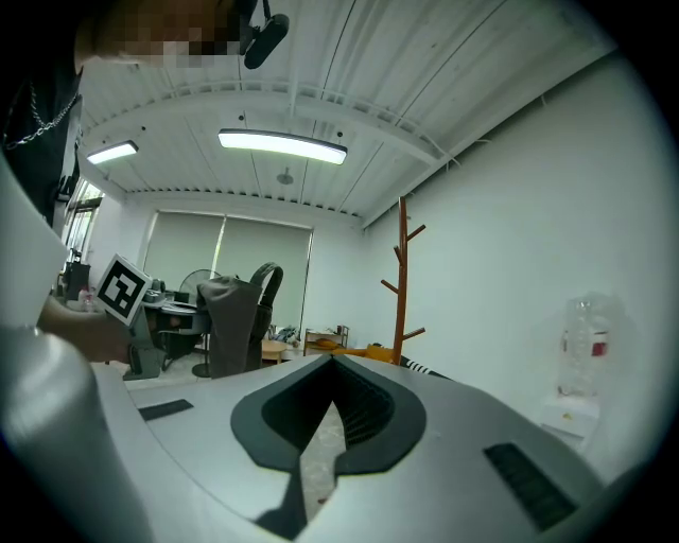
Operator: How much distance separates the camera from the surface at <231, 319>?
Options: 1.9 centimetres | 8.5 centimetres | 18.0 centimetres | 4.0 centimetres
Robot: 18.0 centimetres
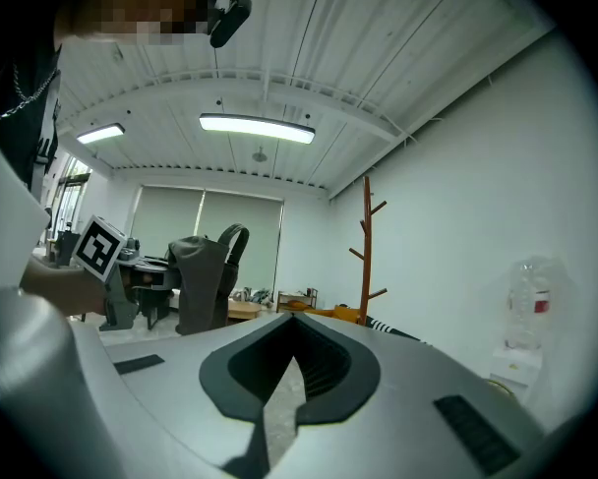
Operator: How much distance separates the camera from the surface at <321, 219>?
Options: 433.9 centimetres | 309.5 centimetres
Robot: 309.5 centimetres
